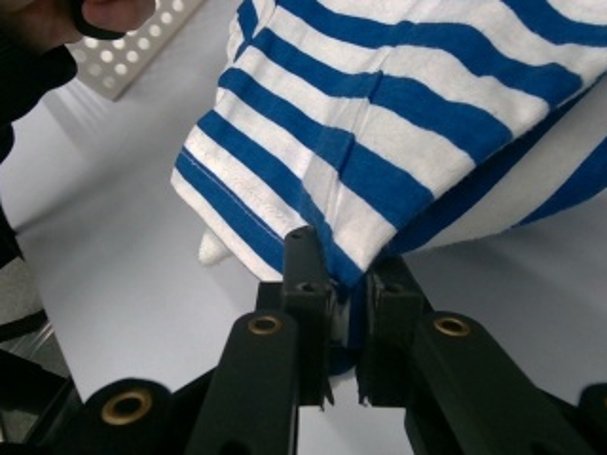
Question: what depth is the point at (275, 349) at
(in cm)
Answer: 6.2

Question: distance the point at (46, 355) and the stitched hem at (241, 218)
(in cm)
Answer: 137.0

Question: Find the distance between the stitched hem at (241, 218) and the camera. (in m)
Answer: 0.143

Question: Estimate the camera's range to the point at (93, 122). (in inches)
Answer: 13.7

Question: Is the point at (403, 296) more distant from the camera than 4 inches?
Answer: No

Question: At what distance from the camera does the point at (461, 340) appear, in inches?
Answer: 2.5

